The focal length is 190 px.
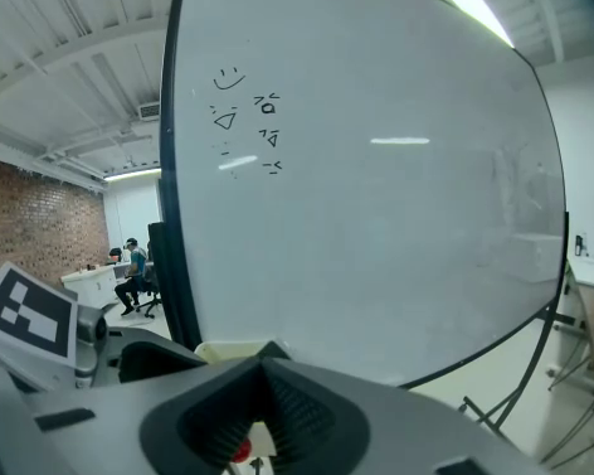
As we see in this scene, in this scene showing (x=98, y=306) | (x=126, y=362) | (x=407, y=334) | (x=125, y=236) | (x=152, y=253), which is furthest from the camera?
(x=125, y=236)

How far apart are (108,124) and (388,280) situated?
3.289 m

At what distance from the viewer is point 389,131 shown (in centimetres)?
23.7

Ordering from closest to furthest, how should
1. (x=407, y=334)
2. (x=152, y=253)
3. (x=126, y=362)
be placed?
(x=126, y=362) < (x=152, y=253) < (x=407, y=334)

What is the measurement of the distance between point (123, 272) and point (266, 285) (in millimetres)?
3858

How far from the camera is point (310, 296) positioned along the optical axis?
9.04 inches

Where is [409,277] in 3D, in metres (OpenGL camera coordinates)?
(0.161, -0.053, -0.252)

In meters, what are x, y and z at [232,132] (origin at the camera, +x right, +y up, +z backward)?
(-0.073, 0.126, -0.205)

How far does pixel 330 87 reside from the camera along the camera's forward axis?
22.2 centimetres

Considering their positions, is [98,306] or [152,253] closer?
[152,253]

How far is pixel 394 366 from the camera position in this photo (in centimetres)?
26.0

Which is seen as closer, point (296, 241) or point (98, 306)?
point (296, 241)

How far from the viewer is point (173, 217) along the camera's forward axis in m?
0.198

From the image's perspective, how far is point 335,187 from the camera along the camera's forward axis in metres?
0.228

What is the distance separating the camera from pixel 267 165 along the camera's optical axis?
214 mm

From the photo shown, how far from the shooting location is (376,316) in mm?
247

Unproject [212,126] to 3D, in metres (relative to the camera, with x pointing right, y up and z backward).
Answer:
(-0.097, 0.137, -0.201)

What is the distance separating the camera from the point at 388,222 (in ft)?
0.793

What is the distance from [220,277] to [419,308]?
0.290 meters

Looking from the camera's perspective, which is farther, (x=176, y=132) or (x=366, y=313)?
(x=366, y=313)

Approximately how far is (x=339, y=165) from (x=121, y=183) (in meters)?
4.153

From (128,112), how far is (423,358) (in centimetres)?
325.0

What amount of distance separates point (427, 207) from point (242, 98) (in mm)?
281
